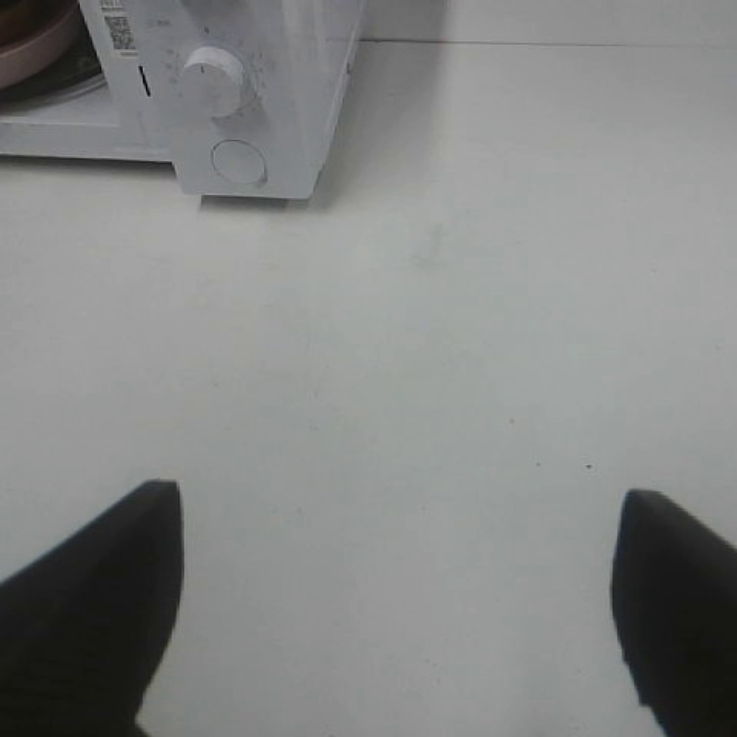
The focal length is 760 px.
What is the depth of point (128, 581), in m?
0.091
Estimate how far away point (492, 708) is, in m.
0.328
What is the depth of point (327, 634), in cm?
35.1
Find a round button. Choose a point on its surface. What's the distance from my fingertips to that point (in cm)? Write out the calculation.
Where the fingertips would meet: pixel (406, 538), depth ≈ 12.0 cm
Round button: pixel (237, 160), depth ≈ 50.8 cm
Forward = object depth - fingertip depth = 50.8 - 12.0 = 38.8 cm
Right of the fingertips ≈ -11.1 cm
Down from the fingertips ≈ -15.0 cm
Total distance = √(forward² + right² + down²) = √(38.8² + (-11.1)² + (-15.0)²) = 43.1 cm
